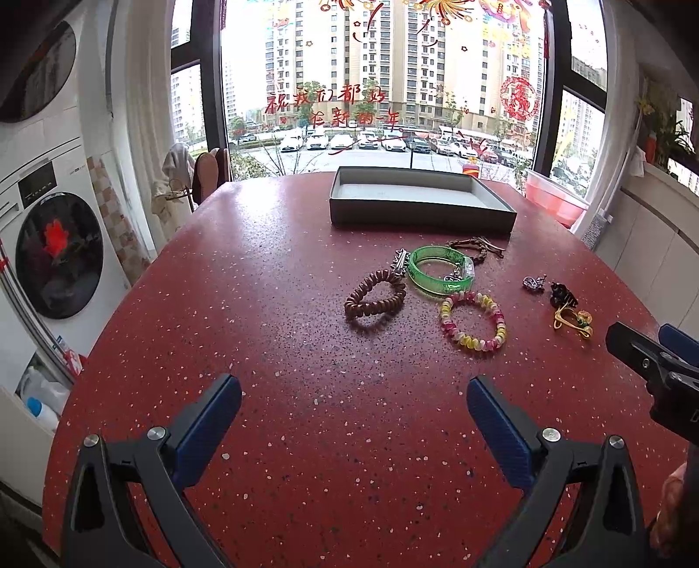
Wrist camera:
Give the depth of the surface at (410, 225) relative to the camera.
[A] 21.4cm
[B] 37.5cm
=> B
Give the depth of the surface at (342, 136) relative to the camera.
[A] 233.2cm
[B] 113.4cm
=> B
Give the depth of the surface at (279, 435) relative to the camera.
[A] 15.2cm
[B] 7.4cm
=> A
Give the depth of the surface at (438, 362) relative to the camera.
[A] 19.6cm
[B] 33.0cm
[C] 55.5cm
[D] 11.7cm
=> A
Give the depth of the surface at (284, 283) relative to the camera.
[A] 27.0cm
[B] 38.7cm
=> A
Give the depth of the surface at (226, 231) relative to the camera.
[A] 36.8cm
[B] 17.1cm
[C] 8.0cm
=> A
